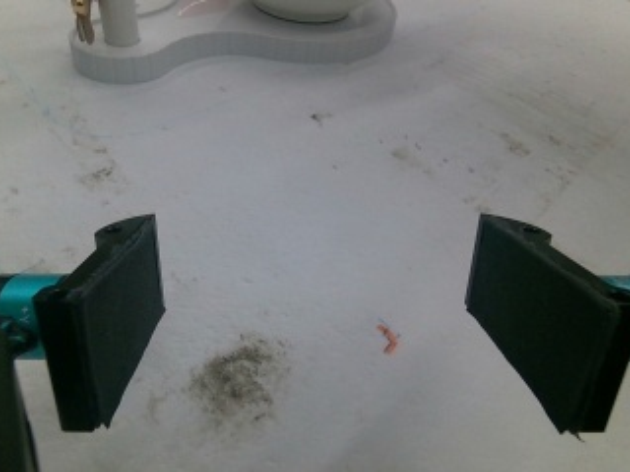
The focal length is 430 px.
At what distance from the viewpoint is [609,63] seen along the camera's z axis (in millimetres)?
378

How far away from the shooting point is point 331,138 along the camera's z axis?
232 millimetres

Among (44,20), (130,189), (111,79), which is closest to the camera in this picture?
(130,189)

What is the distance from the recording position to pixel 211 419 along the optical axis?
4.84 inches

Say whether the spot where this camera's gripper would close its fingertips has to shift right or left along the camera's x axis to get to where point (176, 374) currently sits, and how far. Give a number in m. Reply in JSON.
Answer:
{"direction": "left", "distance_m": 0.043}

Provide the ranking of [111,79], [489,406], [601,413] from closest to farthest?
[601,413] < [489,406] < [111,79]

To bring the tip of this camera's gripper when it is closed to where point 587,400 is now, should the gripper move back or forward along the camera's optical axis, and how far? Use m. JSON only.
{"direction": "back", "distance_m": 0.038}

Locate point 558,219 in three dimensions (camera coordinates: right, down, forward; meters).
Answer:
(0.118, -0.008, 0.218)

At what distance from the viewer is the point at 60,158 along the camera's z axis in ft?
0.60

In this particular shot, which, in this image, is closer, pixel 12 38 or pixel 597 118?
pixel 12 38

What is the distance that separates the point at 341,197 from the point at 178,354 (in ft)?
0.34

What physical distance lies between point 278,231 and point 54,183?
0.323 feet

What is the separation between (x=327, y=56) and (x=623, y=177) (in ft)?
0.62

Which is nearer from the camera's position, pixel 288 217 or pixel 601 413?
pixel 601 413

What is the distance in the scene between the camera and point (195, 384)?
5.07 inches

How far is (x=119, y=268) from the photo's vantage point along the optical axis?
7.9 centimetres

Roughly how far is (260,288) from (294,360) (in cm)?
3.1

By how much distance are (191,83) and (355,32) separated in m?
0.13

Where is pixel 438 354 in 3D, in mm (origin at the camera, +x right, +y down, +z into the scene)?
(43, 42, 153)

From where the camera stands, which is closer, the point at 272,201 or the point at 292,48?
the point at 272,201

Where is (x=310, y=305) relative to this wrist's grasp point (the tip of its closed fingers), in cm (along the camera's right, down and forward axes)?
(-0.2, 1.8, 4.3)

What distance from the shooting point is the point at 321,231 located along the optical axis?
0.602ft

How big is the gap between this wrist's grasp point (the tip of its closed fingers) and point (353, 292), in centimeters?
5.4

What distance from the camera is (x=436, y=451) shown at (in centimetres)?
13.0

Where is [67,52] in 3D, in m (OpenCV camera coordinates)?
(-0.151, -0.113, 0.248)

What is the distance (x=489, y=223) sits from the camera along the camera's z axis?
0.338ft

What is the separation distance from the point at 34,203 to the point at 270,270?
10.1 centimetres
